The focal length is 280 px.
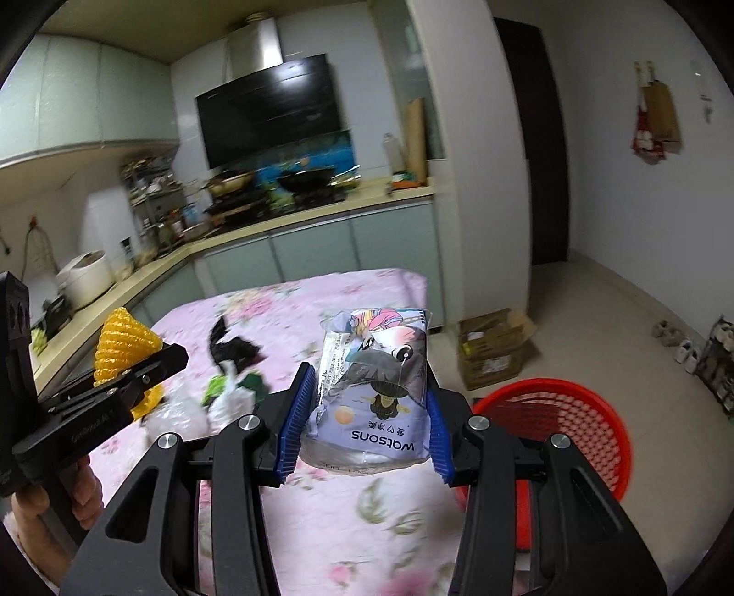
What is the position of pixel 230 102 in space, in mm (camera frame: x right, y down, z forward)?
(-779, -1165, 1205)

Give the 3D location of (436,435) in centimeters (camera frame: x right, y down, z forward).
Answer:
(2.4, 4.4, 8.3)

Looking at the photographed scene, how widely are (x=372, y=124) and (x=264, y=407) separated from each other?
1.749 meters

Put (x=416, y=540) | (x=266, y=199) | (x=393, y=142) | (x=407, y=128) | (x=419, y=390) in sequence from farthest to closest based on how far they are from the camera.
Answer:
(x=266, y=199), (x=393, y=142), (x=407, y=128), (x=416, y=540), (x=419, y=390)

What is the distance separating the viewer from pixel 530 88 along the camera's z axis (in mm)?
1324

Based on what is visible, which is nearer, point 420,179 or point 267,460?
point 267,460

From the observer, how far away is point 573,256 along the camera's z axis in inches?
73.72

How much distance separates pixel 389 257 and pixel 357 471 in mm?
1208

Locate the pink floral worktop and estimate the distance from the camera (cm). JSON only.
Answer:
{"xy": [321, 518], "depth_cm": 18.3}

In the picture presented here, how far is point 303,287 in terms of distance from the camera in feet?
2.046

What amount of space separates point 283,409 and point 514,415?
32.1cm

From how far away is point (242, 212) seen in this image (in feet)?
4.285

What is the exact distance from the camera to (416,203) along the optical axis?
3.796ft

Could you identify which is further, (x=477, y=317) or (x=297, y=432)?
(x=477, y=317)

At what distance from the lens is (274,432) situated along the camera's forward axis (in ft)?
0.240

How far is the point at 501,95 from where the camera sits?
0.713 m

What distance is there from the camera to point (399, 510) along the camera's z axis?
181 millimetres

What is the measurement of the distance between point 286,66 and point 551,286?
2.180 meters
